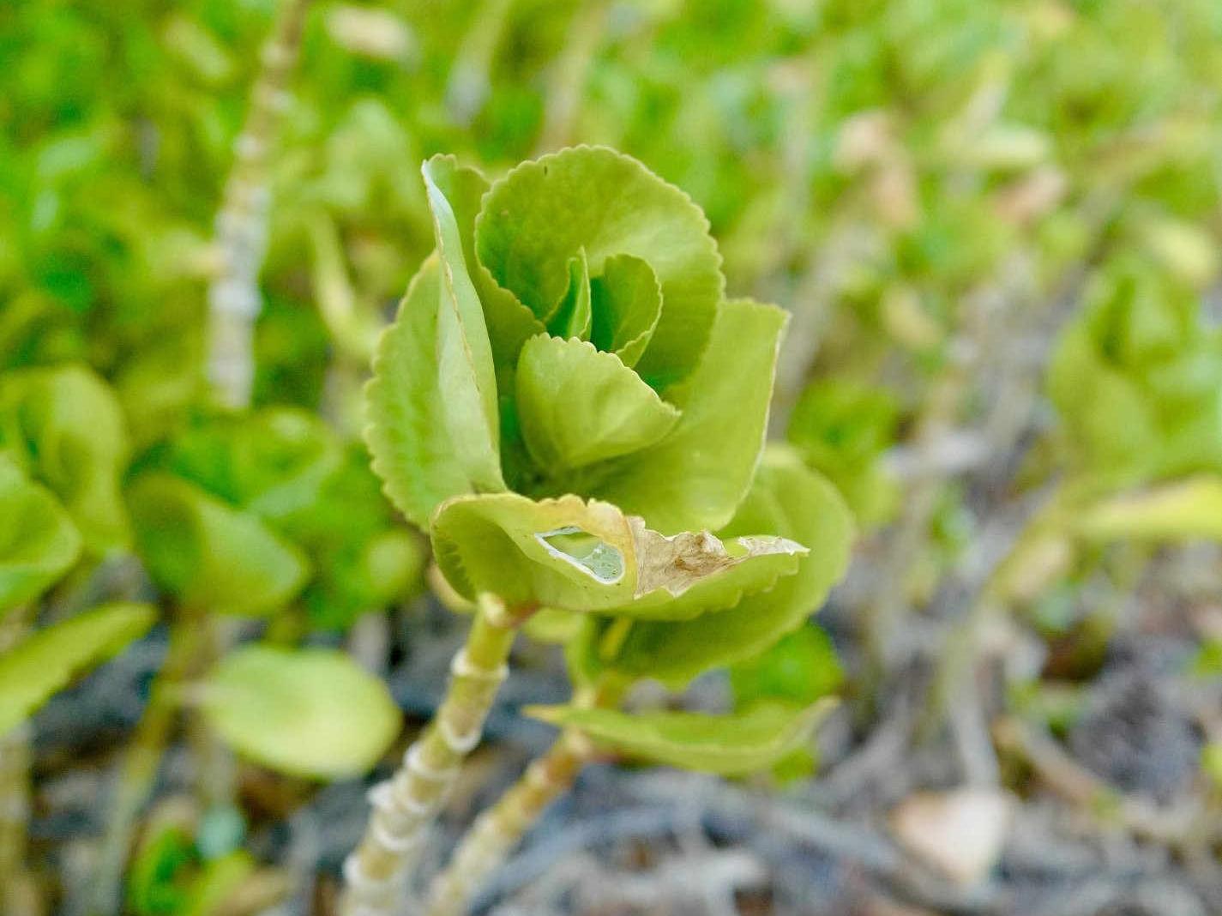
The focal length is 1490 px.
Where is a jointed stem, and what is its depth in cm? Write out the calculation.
Position in the image: (428, 769)
Endpoints: (357, 913), (503, 605)
Span in the image = √((503 - 357)² + (913 - 605)²) = 341 px
Physical span ≈ 5.8 cm
Depth = focal length × physical span / span in the image = 1490 × 5.8 / 341 = 25.3 cm
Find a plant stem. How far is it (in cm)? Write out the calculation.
Position in the image: (516, 811)
Endpoints: (433, 913), (618, 686)
Span in the image = √((618 - 433)² + (913 - 686)²) = 293 px
Physical span ≈ 5.7 cm
Depth = focal length × physical span / span in the image = 1490 × 5.7 / 293 = 29.0 cm
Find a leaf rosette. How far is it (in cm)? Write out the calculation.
Position in the image: (580, 393)
Endpoints: (509, 172), (649, 617)
Span in the image = √((649 - 509)² + (617 - 172)²) = 467 px
Physical span ≈ 7.0 cm
Depth = focal length × physical span / span in the image = 1490 × 7.0 / 467 = 22.3 cm
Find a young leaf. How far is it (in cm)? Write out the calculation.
Position in the image: (594, 559)
Endpoints: (433, 540), (796, 563)
Span in the image = √((796 - 433)² + (563 - 540)²) = 364 px
Physical span ≈ 5.2 cm
Depth = focal length × physical span / span in the image = 1490 × 5.2 / 364 = 21.3 cm
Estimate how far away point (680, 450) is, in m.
0.233
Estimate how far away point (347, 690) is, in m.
0.369
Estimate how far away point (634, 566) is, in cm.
20.2
